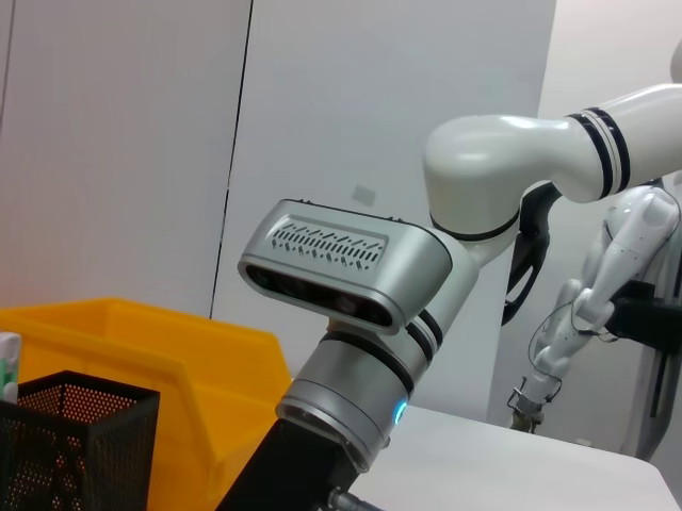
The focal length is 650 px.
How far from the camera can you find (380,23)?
84.7cm

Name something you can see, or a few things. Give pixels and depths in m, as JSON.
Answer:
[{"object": "pen holder", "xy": [70, 442], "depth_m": 0.339}]

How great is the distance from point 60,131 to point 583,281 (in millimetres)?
1842

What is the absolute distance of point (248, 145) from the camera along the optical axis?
895mm

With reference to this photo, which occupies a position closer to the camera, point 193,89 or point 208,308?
point 193,89

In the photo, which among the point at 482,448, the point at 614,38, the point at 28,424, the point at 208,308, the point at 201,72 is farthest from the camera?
the point at 614,38

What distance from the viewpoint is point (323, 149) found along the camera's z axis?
872 millimetres

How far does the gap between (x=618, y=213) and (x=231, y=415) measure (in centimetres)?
161.6

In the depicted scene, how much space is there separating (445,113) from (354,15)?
0.178 meters

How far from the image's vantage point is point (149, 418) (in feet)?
1.285

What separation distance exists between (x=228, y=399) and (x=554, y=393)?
60.73 inches

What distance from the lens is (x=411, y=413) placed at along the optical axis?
789 millimetres

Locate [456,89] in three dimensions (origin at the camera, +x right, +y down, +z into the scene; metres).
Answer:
(0.155, -0.214, 0.827)

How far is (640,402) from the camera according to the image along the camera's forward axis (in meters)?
1.938

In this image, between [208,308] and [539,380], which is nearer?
[208,308]

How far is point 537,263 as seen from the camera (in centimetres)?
207.7

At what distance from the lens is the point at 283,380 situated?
559mm

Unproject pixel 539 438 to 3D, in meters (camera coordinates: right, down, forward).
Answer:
(0.242, 0.213, 0.772)
